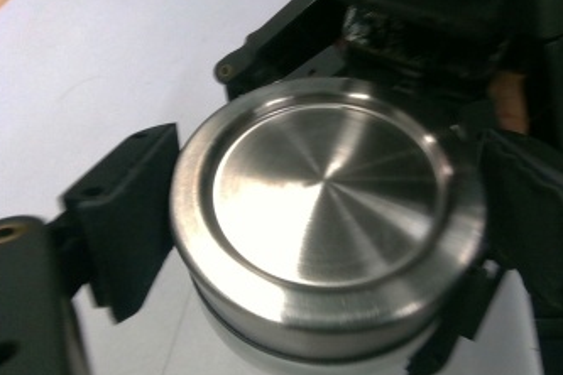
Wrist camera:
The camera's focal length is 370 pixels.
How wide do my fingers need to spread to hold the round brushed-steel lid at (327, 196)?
roughly 0.066 meters
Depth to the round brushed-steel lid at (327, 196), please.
roughly 0.082 meters
